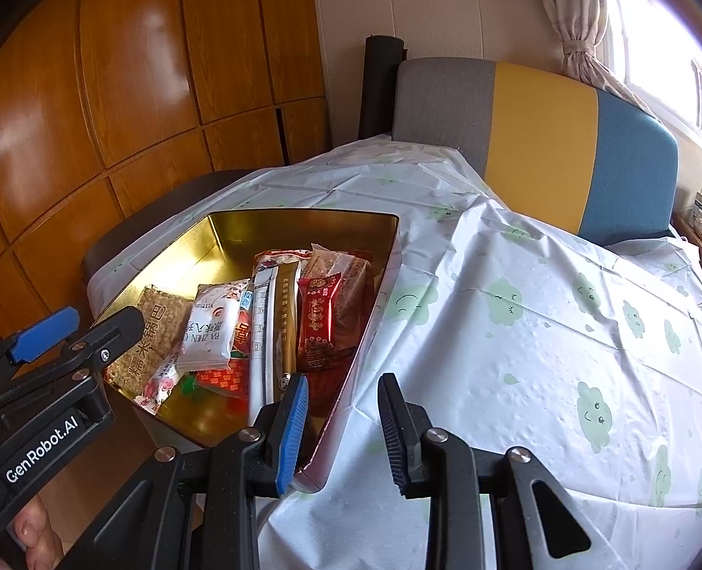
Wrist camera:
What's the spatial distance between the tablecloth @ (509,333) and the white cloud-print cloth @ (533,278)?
~4.1 in.
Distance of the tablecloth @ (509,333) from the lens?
~9.1 in.
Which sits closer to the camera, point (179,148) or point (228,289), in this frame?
Point (228,289).
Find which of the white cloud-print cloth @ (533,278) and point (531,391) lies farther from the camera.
The white cloud-print cloth @ (533,278).
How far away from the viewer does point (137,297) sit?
~10.5 in.
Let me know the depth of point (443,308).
~10.5 in.
